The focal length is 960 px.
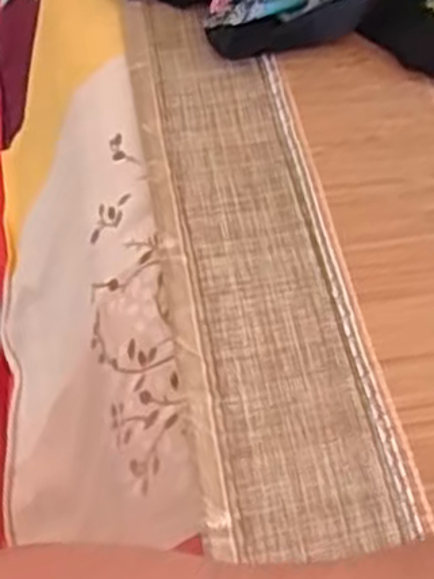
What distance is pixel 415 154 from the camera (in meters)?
0.370

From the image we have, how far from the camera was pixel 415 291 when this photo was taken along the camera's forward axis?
1.095ft

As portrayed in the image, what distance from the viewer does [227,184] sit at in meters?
0.360

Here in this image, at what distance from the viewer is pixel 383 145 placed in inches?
14.77

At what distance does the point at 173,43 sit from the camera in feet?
1.354

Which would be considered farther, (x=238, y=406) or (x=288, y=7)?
(x=288, y=7)

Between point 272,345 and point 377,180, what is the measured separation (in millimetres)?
89

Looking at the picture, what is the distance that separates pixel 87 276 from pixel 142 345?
0.056 m

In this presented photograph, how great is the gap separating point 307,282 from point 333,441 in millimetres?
65

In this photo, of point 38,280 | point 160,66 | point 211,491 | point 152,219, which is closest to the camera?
point 211,491

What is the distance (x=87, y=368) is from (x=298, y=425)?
115 mm

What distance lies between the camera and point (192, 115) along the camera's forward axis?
38.4 cm

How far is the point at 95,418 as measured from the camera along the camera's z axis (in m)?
0.364

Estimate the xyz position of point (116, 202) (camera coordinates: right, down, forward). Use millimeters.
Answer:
(-39, -35, 382)

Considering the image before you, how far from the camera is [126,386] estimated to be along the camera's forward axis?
1.131 feet

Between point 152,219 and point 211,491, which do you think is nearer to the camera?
point 211,491

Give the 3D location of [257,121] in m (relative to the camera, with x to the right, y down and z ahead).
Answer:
(0.016, -0.068, 0.385)

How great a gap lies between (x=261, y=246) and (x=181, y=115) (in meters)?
0.074

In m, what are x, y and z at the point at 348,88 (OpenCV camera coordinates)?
(0.055, -0.084, 0.394)

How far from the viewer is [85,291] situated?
389 millimetres

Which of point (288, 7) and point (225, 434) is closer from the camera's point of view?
point (225, 434)

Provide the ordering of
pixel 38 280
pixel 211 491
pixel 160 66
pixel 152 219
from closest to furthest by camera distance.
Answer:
1. pixel 211 491
2. pixel 152 219
3. pixel 160 66
4. pixel 38 280

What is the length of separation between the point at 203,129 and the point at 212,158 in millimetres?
17
